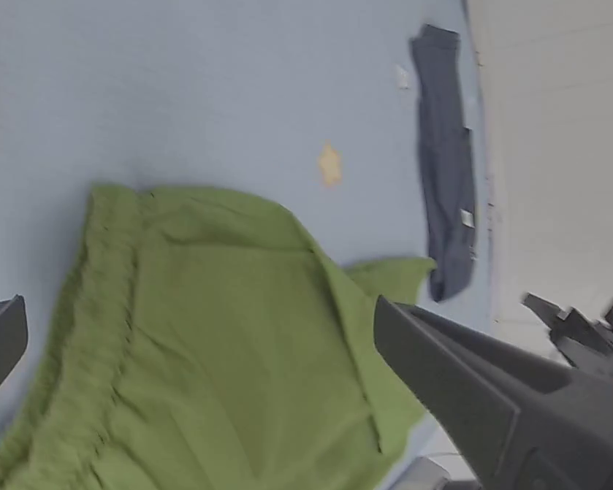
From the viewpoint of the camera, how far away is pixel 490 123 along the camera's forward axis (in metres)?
0.921

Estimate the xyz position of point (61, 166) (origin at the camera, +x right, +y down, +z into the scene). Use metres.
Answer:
(-0.112, -0.031, 0.149)

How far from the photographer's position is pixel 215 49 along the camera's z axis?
21.8 cm

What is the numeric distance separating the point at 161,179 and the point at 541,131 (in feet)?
3.114

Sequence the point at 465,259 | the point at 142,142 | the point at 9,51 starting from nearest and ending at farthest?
1. the point at 9,51
2. the point at 142,142
3. the point at 465,259

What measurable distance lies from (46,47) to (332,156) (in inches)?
9.93

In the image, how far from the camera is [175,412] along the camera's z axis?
0.170 m

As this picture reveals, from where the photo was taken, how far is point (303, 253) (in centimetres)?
26.8

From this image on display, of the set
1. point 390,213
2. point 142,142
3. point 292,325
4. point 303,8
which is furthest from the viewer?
point 390,213

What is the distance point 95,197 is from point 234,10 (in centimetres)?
17.3

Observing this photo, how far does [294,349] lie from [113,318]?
12.7 centimetres

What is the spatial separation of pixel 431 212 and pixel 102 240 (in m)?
0.478

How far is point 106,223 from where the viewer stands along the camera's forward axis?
0.154 meters

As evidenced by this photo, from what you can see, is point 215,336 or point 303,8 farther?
point 303,8

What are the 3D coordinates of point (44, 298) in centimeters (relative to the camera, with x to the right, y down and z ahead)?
(-11.6, 3.2, 15.2)

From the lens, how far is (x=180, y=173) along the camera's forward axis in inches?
8.16

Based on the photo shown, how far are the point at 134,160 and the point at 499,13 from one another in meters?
1.070

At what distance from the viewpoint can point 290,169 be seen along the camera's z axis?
0.291 meters

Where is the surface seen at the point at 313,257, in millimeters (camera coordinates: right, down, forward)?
(5, 9, 272)

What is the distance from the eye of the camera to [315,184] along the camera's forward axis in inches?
12.52

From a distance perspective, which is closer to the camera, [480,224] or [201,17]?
[201,17]

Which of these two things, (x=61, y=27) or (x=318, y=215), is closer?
(x=61, y=27)

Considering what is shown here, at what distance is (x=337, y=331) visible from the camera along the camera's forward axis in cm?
28.4
